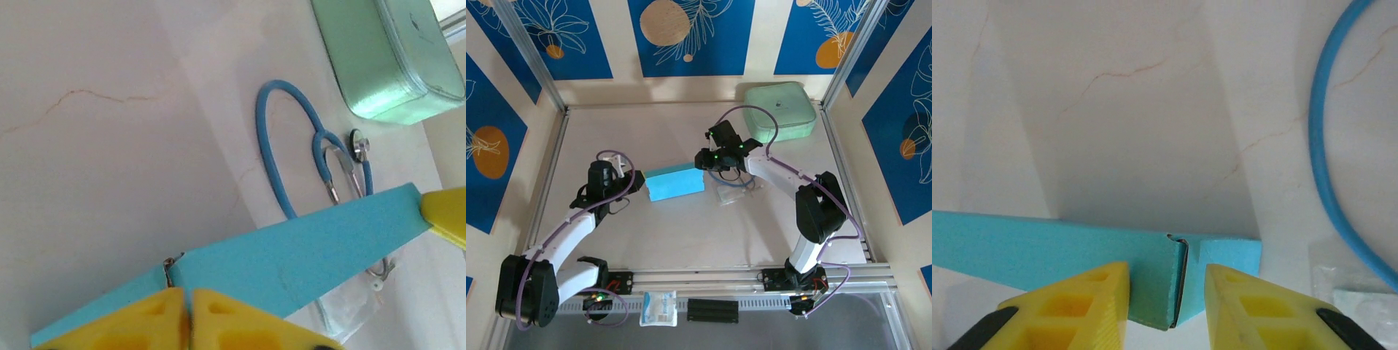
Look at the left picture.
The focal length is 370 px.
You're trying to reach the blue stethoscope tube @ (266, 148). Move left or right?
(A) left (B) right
B

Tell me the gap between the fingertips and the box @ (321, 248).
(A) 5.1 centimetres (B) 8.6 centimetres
B

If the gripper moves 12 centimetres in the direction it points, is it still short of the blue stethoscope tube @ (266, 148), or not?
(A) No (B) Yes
B

